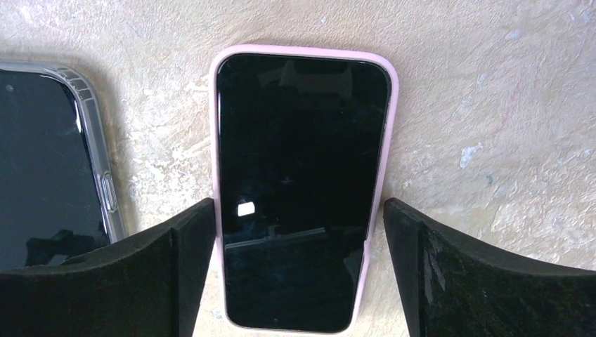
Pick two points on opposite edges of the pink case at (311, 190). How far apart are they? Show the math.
Real span ≈ 7.8 cm
Edge pixels: (213, 186), (380, 194)
Span in pixels = √((380 - 213)² + (194 - 186)²) = 167 px
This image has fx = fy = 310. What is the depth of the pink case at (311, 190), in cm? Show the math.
Distance = focal length · real span / span in pixels = 310 · 7.8 / 167 = 14.5 cm
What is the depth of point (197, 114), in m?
0.14
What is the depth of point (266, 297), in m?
0.16
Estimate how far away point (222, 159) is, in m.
0.14
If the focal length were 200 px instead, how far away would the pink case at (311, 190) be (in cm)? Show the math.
Distance = focal length · real span / span in pixels = 200 · 7.8 / 167 = 9.3 cm
